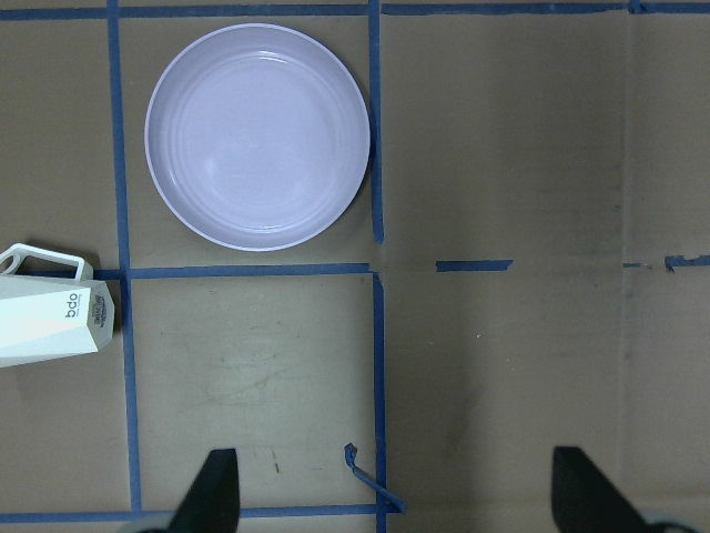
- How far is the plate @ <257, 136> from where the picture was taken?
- 18.8 in.
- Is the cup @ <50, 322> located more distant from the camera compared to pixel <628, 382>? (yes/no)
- No.
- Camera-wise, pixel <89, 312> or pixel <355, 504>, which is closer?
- Pixel <89, 312>.
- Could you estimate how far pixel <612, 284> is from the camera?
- 19.7 in.
